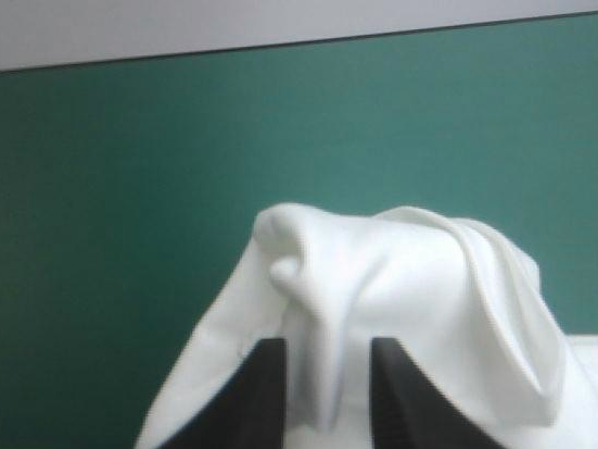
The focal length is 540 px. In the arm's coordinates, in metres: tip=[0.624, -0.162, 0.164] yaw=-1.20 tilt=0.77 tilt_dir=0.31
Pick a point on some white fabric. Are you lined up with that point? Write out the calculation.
White fabric: at (481, 332)
Going straight down, the gripper lands at: (321, 406)
Offset right in the image ~ 0.049 m
Offset up in the image ~ 0.018 m
Image right, in the arm's axes = (cos(yaw), sin(yaw)) = (cos(-1.20), sin(-1.20)) = (0.362, -0.932)
Image up, in the arm's axes = (-sin(yaw), cos(yaw)) = (0.932, 0.362)
Move = offset right * image right + offset up * image up = 0.049 * (0.362, -0.932) + 0.018 * (0.932, 0.362) = (0.035, -0.039) m
New position = tip + move = (0.624, -0.162) + (0.035, -0.039) = (0.659, -0.201) m
Distance to move = sqrt(0.035**2 + (-0.039)**2) = 0.052 m
Lined up (within 0.02 m)? 0.052 >= 0.02, so no
